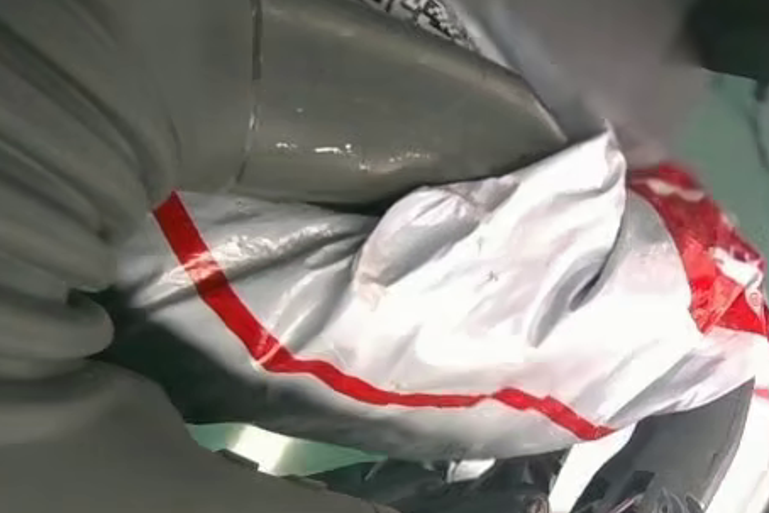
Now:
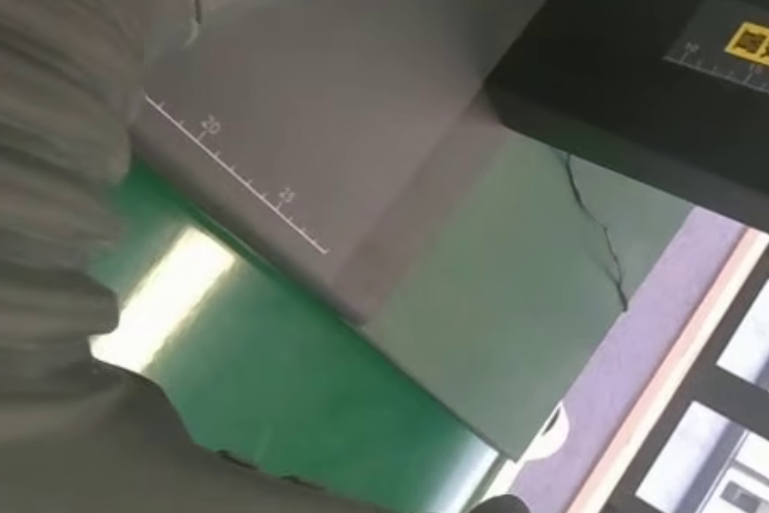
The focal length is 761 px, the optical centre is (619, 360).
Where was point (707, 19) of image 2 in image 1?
out of view
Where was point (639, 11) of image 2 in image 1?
out of view
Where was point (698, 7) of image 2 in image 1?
out of view
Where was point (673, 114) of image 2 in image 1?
out of view
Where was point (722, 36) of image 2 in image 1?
out of view
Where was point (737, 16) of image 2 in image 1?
out of view
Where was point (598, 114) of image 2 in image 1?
out of view
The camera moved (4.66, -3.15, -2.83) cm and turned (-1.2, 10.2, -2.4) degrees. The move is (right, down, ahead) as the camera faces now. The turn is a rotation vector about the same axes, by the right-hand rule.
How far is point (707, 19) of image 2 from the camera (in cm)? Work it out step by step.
In image 1: out of view, so can't triangulate
Depth ≈ 39.2 cm
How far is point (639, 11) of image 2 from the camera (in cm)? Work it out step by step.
In image 1: out of view, so can't triangulate
Depth ≈ 40.7 cm
